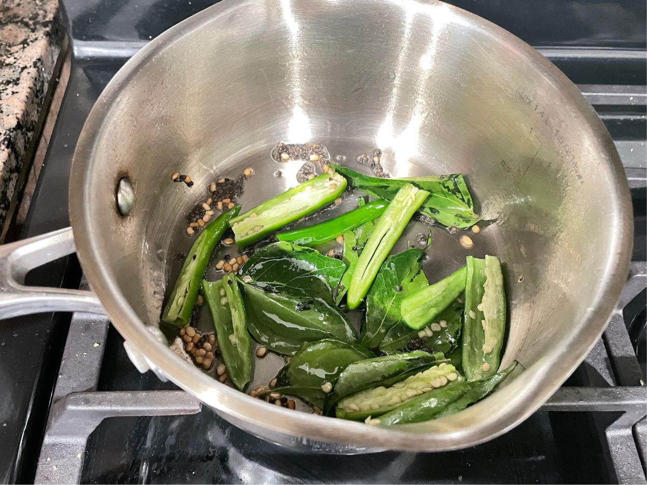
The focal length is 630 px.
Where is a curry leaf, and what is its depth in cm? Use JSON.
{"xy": [435, 205], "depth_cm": 20.1}
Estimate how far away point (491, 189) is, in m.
0.198
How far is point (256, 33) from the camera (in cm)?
18.2
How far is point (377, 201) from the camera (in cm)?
20.1
